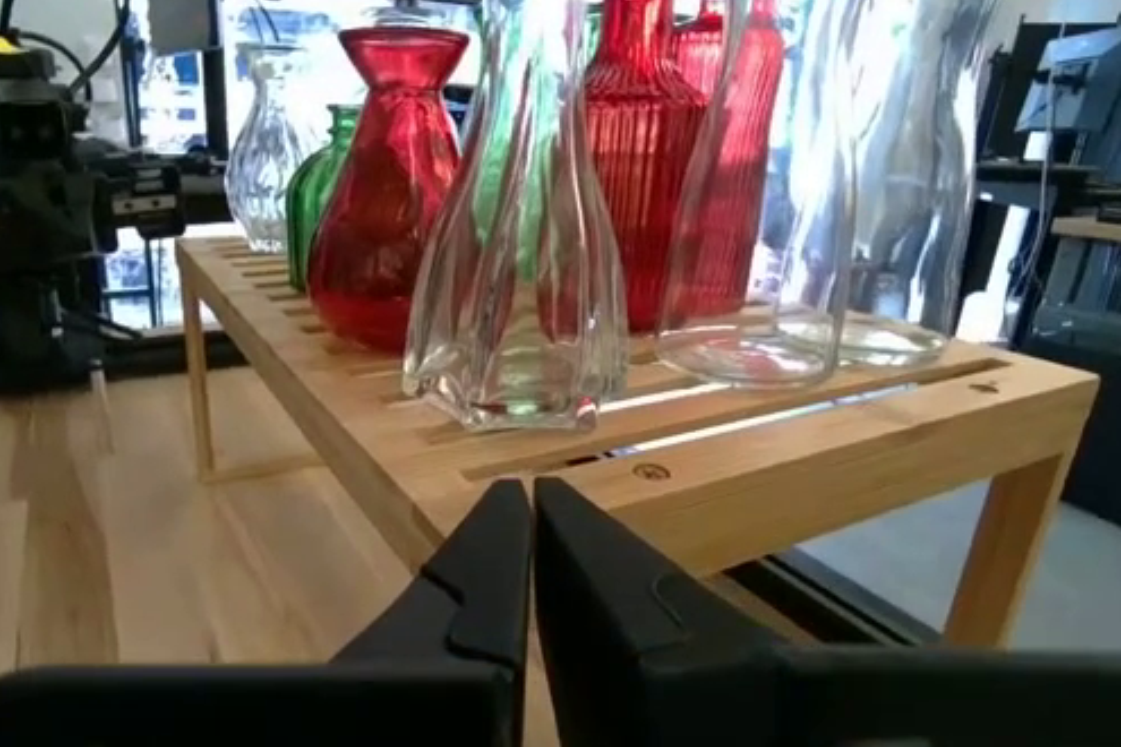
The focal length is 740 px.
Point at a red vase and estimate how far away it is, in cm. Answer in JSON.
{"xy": [404, 157], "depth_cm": 24.0}
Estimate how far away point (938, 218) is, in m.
0.252
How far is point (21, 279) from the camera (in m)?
0.639
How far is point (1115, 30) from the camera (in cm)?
292.6
